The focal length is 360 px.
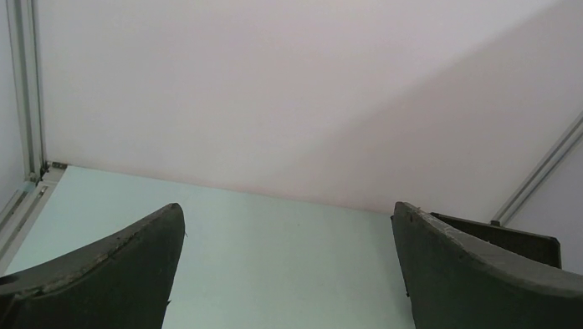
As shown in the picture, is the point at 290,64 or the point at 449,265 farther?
the point at 290,64

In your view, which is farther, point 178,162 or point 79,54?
point 178,162

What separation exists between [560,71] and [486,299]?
928 millimetres

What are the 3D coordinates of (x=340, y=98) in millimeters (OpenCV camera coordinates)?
(101, -137, 750)

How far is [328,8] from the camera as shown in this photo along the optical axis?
2.092 ft

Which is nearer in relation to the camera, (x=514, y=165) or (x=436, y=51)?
(x=436, y=51)

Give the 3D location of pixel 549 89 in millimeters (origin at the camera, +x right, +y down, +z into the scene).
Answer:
(587, -170, 811)

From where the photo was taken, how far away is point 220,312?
58.4 cm

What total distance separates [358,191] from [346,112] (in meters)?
0.237

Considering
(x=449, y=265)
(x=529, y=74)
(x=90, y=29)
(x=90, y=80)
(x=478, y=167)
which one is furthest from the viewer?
(x=478, y=167)

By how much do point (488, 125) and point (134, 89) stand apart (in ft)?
2.572

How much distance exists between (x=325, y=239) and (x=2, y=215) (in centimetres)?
62.5

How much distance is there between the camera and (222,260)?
66.9 cm

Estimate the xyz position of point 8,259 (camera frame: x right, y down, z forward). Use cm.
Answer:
(-44.8, 15.0, 56.1)

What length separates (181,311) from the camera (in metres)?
0.565

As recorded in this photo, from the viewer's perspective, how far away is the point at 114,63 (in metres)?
0.645

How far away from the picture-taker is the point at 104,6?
58.9 cm

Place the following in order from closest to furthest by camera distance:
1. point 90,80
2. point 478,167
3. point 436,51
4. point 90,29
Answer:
point 90,29 → point 90,80 → point 436,51 → point 478,167

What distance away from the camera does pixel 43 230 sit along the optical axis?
604 millimetres

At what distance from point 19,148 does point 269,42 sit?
1.675 ft

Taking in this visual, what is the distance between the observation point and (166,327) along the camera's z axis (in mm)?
536

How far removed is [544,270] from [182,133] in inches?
28.70

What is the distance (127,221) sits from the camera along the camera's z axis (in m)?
0.674
